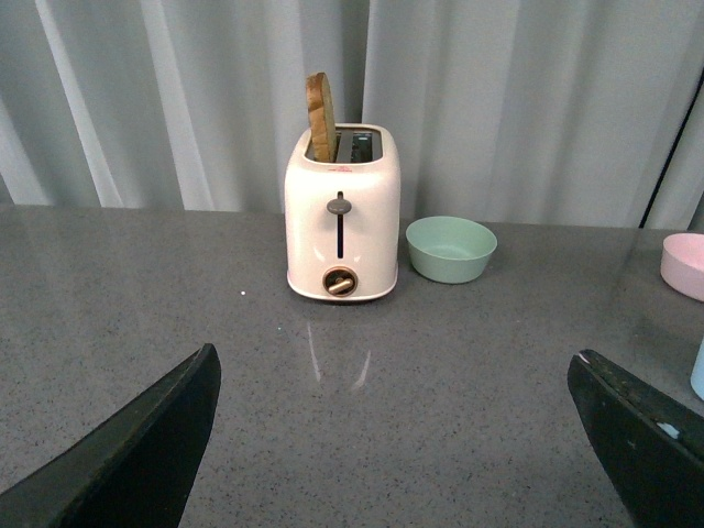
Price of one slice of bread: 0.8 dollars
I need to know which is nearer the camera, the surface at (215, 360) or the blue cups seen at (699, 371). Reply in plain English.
Closer: the surface at (215, 360)
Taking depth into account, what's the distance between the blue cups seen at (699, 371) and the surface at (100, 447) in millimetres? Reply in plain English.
roughly 524 mm
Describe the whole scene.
A cream toaster with a slice of bread sticking out stands on a dark grey speckled surface in front of pale curtains. A light green bowl is beside it, and a pink container and a light blue object are partly visible at the right edge. Two dark gripper fingers reach in from the lower corners.
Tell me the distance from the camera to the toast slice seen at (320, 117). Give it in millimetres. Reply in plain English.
Looks like 486 mm.
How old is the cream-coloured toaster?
I can't tell the toaster's age from a photo.
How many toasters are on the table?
There is one toaster on the table.
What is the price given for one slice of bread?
0.8 dollars
